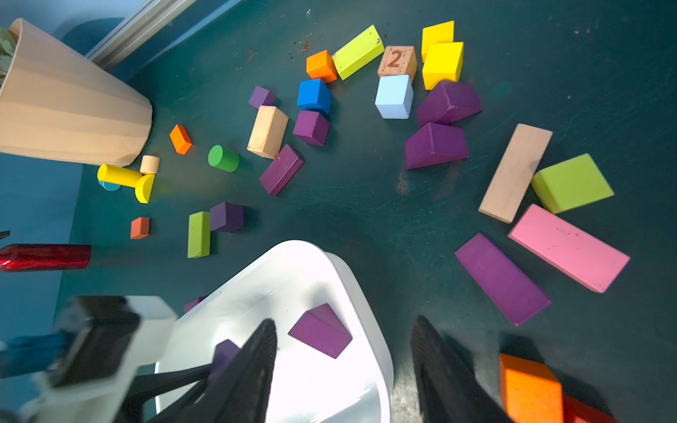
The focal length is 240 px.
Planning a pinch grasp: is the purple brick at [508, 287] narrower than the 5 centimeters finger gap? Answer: Yep.
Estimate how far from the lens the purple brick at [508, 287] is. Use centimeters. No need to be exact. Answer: About 18 centimeters.
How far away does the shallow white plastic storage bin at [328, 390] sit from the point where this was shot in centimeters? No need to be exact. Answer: About 24 centimeters.
